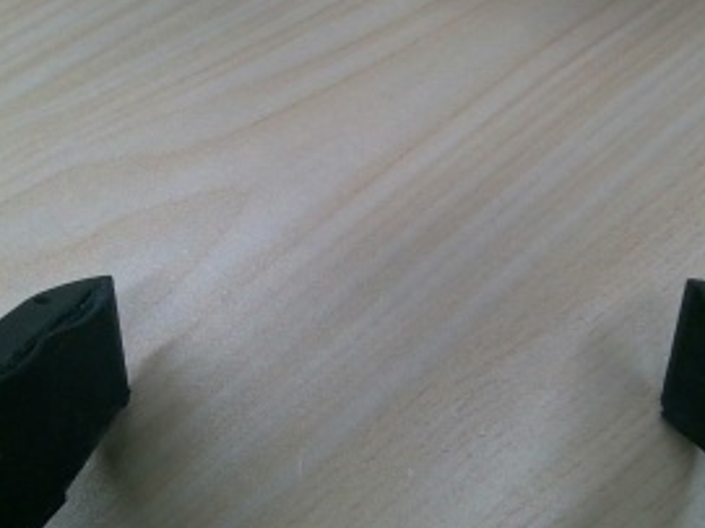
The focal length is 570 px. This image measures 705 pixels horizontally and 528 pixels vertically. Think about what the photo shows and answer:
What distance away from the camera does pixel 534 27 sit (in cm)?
13.8

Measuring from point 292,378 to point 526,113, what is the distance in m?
0.077

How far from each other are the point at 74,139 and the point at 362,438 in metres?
0.088

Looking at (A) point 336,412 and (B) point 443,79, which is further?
(B) point 443,79

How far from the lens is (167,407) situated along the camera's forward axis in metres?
0.096

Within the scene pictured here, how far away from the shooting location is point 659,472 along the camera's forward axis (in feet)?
0.301

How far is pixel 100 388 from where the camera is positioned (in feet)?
0.257

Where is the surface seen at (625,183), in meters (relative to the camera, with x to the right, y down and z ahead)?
(0.056, -0.017, 0.117)

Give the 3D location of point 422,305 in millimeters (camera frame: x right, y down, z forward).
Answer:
(13, 8, 105)

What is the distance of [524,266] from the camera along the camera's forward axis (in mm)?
109

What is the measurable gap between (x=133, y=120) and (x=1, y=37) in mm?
45

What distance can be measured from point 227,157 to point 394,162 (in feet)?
0.115

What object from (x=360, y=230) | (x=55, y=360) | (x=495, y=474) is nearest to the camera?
(x=55, y=360)

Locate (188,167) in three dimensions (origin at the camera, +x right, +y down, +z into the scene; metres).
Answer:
(-0.034, -0.020, 0.118)

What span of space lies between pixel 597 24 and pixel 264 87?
0.082 m

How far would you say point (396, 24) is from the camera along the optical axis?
0.453 ft

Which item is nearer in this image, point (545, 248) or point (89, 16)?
point (545, 248)

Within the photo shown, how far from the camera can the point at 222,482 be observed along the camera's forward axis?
91 millimetres

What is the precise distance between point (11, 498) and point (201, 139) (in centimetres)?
8.2

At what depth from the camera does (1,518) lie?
0.189ft

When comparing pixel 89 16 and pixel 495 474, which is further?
pixel 89 16

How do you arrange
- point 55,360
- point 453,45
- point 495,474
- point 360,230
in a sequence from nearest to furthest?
1. point 55,360
2. point 495,474
3. point 360,230
4. point 453,45

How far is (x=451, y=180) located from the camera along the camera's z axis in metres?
0.117
